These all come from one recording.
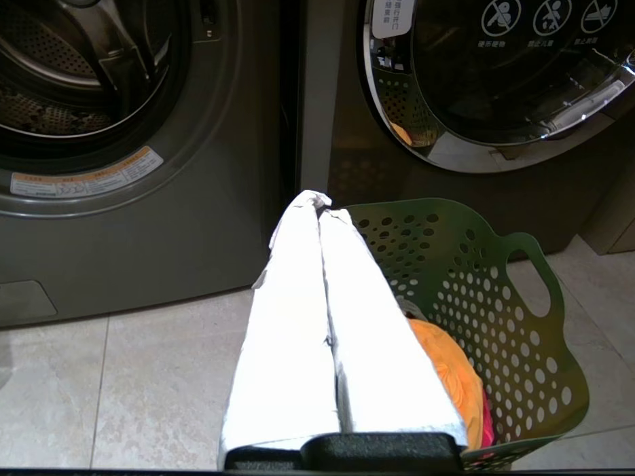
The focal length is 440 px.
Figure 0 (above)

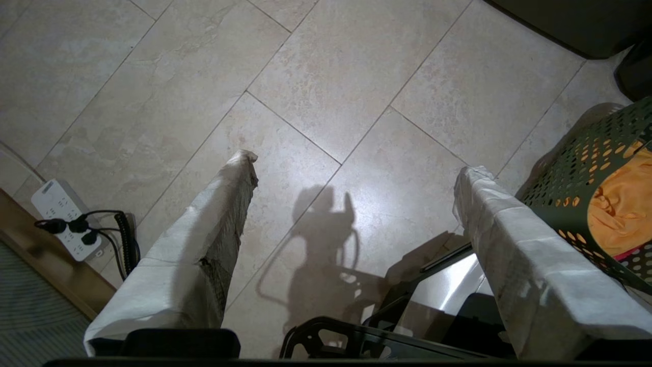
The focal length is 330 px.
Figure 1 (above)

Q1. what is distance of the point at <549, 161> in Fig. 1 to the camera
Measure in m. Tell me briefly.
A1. Maybe 0.834 m.

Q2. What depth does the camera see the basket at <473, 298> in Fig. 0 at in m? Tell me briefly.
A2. Looks like 0.726 m.

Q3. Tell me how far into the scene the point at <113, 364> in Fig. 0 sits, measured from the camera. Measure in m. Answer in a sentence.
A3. I'd estimate 0.804 m.

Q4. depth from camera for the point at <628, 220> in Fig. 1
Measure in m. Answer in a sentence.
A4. The depth is 0.676 m.

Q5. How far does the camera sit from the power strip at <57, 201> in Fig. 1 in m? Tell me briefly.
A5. About 0.909 m.

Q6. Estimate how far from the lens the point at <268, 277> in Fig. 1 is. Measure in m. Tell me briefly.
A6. Around 0.866 m.

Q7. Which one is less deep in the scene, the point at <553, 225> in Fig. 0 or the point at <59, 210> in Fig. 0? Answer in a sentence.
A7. The point at <59, 210> in Fig. 0 is in front.

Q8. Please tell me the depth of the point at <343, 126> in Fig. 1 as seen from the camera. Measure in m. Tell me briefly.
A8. Somewhere near 0.885 m.

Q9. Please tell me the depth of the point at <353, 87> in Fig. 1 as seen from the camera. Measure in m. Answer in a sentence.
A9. I'd say 0.892 m.

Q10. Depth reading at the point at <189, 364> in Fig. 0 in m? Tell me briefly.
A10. Maybe 0.817 m.

